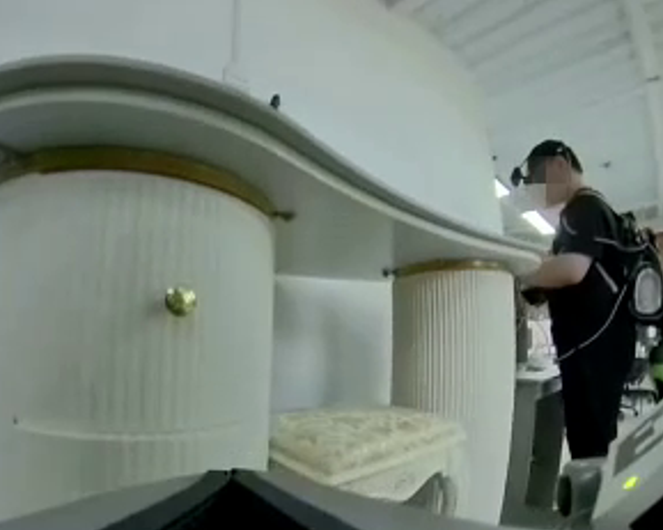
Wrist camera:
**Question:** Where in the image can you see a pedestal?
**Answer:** (122, 343)

